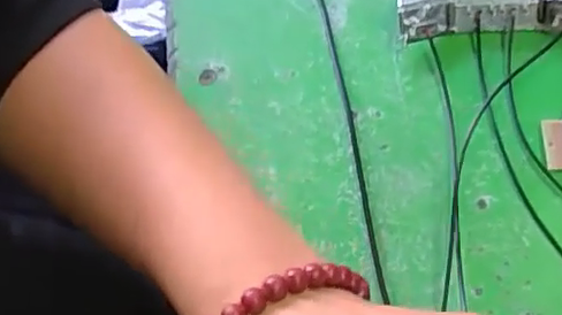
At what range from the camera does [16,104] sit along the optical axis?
0.874 ft

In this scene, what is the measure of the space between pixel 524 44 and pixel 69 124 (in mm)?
210

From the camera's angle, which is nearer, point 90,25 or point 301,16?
point 90,25

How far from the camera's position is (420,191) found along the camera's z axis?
12.09 inches

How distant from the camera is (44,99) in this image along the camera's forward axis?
268 millimetres

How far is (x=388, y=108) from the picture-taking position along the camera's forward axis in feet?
1.070

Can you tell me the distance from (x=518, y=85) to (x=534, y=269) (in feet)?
0.289

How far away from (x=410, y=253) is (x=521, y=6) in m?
0.133

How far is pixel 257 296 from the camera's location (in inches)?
8.21

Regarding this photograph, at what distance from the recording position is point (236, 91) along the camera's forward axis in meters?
0.350

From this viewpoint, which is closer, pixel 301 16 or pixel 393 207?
pixel 393 207

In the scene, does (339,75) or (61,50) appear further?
(339,75)

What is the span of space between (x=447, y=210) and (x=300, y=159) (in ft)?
0.248

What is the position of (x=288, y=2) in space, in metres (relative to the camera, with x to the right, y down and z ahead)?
(0.005, -0.081, 0.364)

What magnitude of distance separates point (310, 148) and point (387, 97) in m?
0.045

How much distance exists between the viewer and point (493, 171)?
11.93 inches

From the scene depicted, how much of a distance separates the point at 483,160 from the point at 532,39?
6.9 centimetres

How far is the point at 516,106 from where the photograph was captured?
30.7cm

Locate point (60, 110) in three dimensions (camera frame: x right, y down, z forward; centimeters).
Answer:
(-8.0, -1.7, 26.6)

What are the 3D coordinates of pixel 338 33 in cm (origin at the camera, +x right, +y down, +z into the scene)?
(3.0, -6.3, 34.9)

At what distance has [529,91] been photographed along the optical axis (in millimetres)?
310
